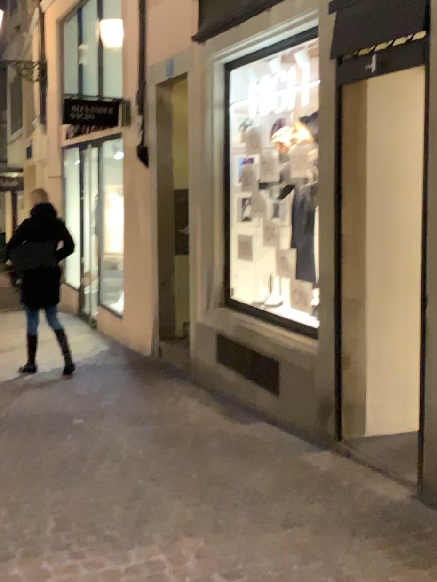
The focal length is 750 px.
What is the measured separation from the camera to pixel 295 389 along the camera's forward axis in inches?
193

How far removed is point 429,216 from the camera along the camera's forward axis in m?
3.48

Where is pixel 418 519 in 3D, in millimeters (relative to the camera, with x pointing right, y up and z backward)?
(875, -999, -3451)

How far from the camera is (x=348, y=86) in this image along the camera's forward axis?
13.6 ft

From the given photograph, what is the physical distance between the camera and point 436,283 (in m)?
3.49

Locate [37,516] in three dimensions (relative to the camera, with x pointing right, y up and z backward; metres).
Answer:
(-0.85, -1.05, -3.56)

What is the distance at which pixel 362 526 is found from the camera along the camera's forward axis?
338 centimetres

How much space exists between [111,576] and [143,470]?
1.21 metres

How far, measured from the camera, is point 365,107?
4.32 meters

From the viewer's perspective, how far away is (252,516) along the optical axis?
352 cm

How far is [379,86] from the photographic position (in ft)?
14.3

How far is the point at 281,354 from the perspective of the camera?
505cm

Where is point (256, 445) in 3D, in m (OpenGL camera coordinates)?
(0.22, -0.91, -4.57)
